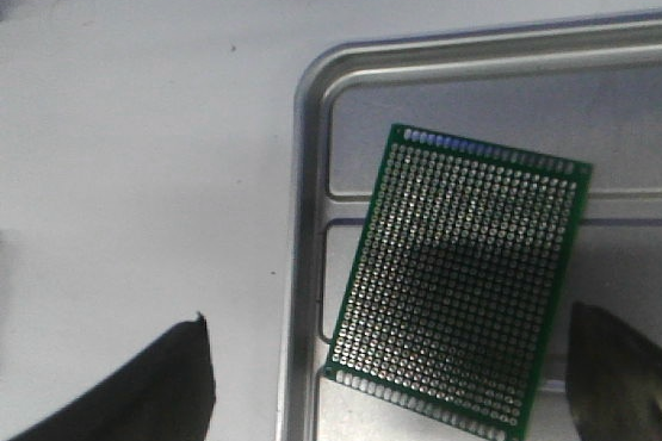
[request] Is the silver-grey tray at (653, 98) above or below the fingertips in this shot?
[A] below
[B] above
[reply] B
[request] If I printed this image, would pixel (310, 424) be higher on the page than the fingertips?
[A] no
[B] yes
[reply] A
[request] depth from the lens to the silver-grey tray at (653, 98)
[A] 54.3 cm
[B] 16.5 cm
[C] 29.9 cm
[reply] B
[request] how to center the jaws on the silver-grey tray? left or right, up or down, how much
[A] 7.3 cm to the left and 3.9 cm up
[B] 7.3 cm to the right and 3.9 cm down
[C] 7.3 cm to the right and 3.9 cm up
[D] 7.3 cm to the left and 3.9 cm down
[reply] C
